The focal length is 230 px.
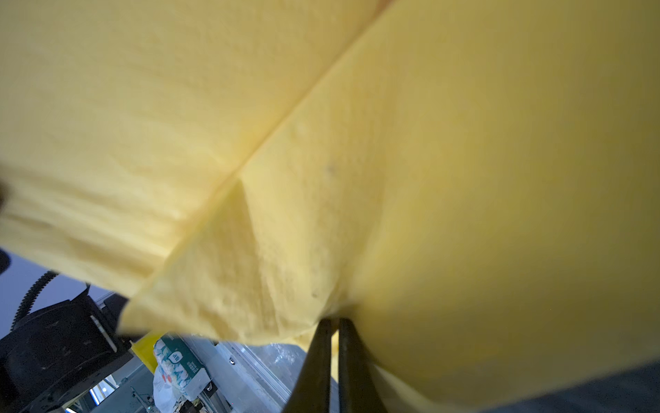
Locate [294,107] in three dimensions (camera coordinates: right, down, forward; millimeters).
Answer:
(-7, -19, 48)

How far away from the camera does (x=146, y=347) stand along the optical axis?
593 mm

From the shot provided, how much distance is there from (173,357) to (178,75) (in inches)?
28.54

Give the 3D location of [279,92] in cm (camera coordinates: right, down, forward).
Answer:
(-1.1, -2.2, 4.8)

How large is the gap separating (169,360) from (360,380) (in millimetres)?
705

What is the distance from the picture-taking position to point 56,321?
0.25 meters

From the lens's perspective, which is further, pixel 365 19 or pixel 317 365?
pixel 317 365

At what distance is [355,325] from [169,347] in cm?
70.2

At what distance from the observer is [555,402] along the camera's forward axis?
0.06 meters

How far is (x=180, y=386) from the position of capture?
1.789ft

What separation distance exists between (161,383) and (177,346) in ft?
0.27

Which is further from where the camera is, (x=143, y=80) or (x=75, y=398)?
(x=75, y=398)

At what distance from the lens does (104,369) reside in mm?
251

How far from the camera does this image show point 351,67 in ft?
0.14

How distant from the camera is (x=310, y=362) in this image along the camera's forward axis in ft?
0.23

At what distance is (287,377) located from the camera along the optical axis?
17.5cm

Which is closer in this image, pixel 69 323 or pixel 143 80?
pixel 143 80
